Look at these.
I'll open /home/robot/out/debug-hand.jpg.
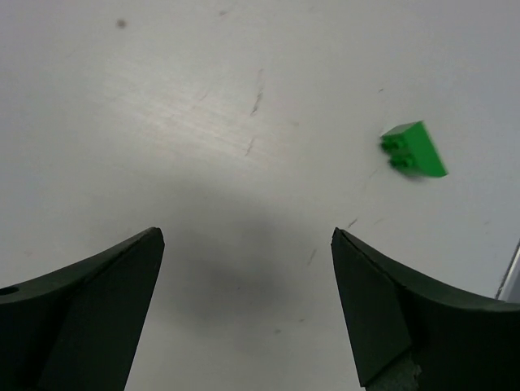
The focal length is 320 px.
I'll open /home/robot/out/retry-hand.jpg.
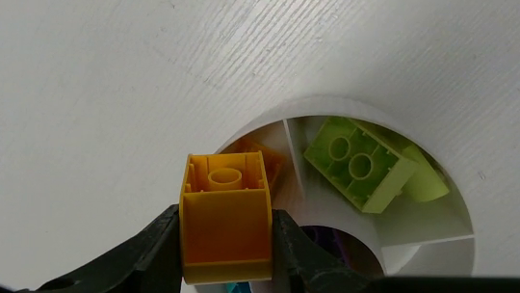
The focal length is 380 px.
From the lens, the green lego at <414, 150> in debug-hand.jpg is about 241 millimeters away.
